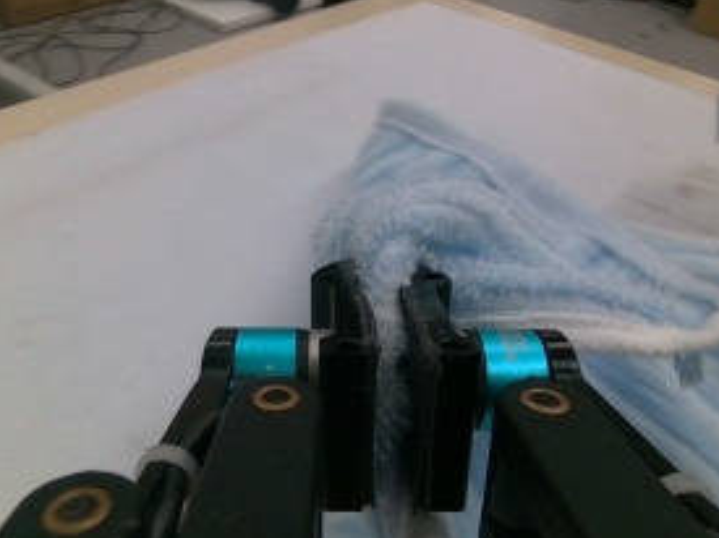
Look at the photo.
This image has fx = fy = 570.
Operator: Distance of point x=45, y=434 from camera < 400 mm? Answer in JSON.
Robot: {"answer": true}
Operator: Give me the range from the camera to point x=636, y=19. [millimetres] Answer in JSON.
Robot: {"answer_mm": 2826}
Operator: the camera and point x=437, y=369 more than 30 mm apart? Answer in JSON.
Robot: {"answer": true}
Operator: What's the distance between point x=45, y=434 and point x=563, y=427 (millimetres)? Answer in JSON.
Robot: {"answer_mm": 169}
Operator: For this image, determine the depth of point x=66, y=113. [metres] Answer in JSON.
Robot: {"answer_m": 0.327}
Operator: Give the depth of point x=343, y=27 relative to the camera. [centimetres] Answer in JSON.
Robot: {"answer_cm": 47.9}
